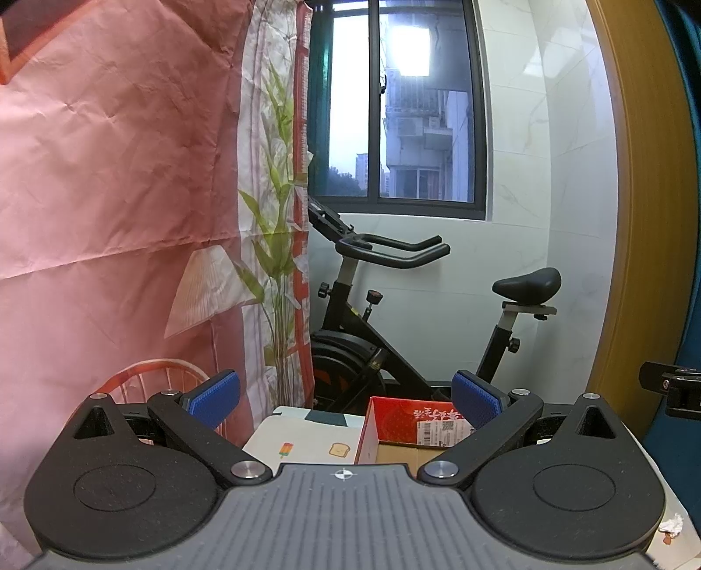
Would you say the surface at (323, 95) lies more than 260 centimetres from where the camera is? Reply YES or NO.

NO

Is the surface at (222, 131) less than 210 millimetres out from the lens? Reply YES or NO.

NO

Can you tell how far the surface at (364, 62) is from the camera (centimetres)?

Roughly 132.7 centimetres

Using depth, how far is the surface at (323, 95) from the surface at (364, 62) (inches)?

Roughly 10.6 inches

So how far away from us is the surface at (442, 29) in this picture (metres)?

Roughly 1.176 metres

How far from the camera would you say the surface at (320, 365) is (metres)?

Roughly 1.184 metres

